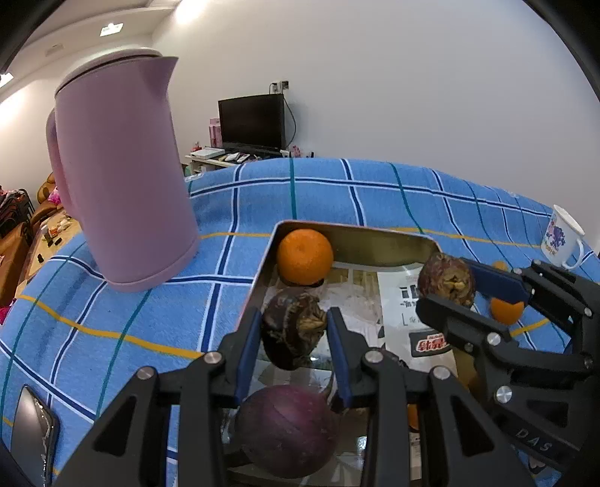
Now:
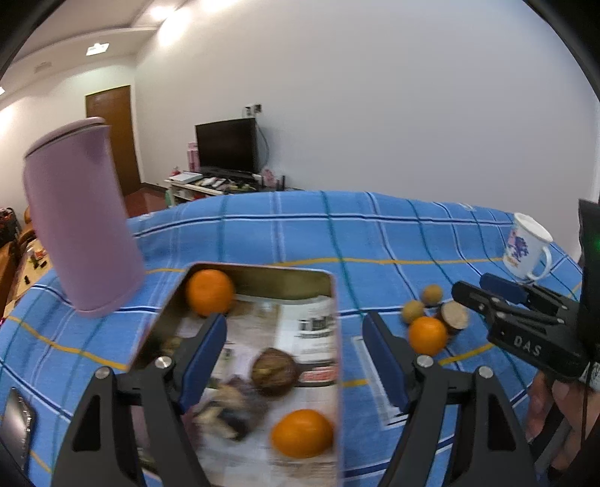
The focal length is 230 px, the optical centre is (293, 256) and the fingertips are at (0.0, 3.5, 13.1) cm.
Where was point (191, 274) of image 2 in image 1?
[280, 234]
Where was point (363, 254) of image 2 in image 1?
[436, 227]
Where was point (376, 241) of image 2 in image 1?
[444, 215]
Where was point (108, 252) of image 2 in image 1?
[162, 208]
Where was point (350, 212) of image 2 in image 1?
[419, 185]
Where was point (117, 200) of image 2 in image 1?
[173, 148]
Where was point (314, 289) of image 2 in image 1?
[411, 255]
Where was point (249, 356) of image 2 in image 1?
[361, 326]
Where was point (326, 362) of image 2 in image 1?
[435, 330]
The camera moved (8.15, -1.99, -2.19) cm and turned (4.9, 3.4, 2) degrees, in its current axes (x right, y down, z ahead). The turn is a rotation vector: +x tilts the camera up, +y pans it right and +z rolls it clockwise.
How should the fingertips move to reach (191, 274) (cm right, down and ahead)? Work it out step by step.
In image 1: (280, 234)
Lens distortion: too large to triangulate
Estimated depth ≈ 21.6 cm
Right of the camera ≈ -10.4 cm
Down from the camera ≈ 1.9 cm
From the fingertips = (right, down, depth) - fingertips = (-10.4, 1.9, 21.6) - (0.0, 3.5, 13.1) = (-10.4, -1.6, 8.5) cm
Is that point where the fingertips would close? no
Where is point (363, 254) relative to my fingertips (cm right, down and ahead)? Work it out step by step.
In image 1: (436, 227)
Lens distortion: too large to triangulate
Estimated depth ≈ 30.2 cm
Right of the camera ≈ 9.4 cm
Down from the camera ≈ -0.3 cm
From the fingertips = (right, down, depth) - fingertips = (9.4, -0.3, 30.2) - (0.0, 3.5, 13.1) = (9.4, -3.8, 17.1) cm
Is that point where the fingertips would close? no
